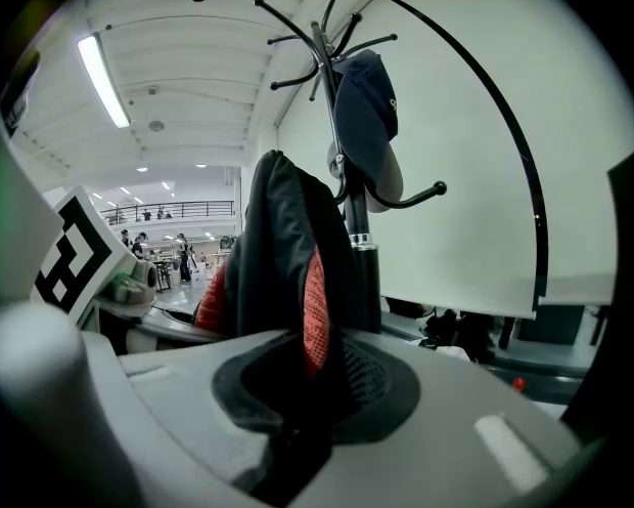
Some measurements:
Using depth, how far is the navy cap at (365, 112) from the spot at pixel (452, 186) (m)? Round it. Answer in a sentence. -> From the navy cap at (365, 112) to the spot at pixel (452, 186) it is 0.41 meters.
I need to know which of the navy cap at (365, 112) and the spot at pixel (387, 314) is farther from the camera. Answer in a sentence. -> Looking at the navy cap at (365, 112) and the spot at pixel (387, 314), the one further back is the spot at pixel (387, 314).
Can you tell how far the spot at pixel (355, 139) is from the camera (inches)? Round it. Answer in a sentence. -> The camera sees the spot at pixel (355, 139) at a depth of 6 inches.
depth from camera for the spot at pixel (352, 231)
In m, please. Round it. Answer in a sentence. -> The estimated depth of the spot at pixel (352, 231) from the camera is 0.21 meters.
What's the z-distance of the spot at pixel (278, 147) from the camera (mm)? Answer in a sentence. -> The camera sees the spot at pixel (278, 147) at a depth of 1617 millimeters.
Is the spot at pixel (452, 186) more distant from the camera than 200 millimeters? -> Yes.
